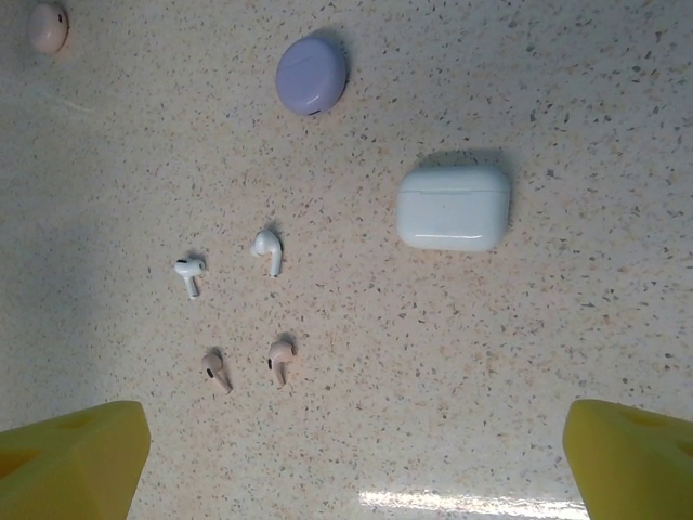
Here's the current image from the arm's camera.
What's the depth to the round purple case at (311,74) in centimeters?
Answer: 26.4 cm
depth from camera for the round pink case at (48,27)
Report lengths in centimeters.
Answer: 44.8 cm
Can you tell how far the closed white charging case at (453,208) is from the camera in centimeters?
Answer: 21.8 cm
From this vantage point, how far off is the point at (491,258) in centimeters?
Answer: 22.8 cm
Estimate the distance that separates the round pink case at (48,27) and the closed white charging case at (453,208). Report lengths in centimeters.
Answer: 49.3 cm
